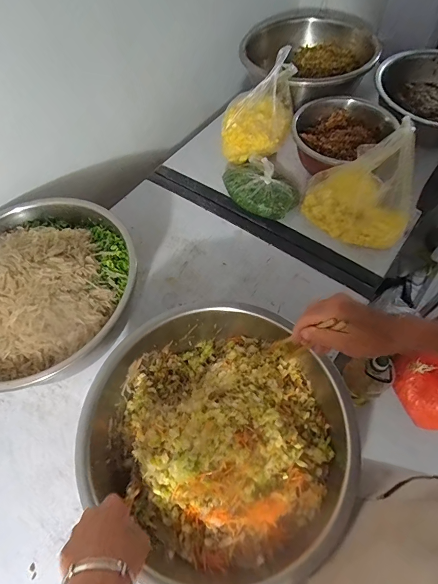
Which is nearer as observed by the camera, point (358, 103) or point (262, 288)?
point (262, 288)

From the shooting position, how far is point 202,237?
802 millimetres

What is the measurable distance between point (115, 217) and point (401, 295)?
1.214 meters

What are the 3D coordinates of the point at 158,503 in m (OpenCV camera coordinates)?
(-0.086, 0.299, 0.477)

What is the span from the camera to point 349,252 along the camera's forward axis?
30.05 inches

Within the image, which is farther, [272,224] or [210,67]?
[210,67]

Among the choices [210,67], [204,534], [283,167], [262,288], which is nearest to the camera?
[204,534]

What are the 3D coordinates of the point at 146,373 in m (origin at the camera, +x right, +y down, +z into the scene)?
(-0.127, 0.145, 0.595)

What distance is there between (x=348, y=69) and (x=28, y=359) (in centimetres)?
111.8

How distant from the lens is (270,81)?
77.5 cm

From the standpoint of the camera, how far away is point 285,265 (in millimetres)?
743

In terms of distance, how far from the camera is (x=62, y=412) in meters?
0.613

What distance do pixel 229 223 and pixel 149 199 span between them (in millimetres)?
219

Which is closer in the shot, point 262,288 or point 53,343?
point 53,343

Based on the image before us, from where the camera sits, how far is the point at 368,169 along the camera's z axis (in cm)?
69.7

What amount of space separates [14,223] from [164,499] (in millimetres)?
618

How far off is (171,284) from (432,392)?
1111 millimetres

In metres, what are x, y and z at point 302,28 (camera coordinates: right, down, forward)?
(0.257, -0.817, 1.043)

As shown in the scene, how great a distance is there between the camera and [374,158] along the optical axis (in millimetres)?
674

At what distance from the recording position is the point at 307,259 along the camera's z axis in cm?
76.2

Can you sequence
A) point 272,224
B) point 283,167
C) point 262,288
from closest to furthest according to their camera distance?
point 262,288, point 272,224, point 283,167

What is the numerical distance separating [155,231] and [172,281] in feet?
0.510

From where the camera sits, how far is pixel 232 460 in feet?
1.514
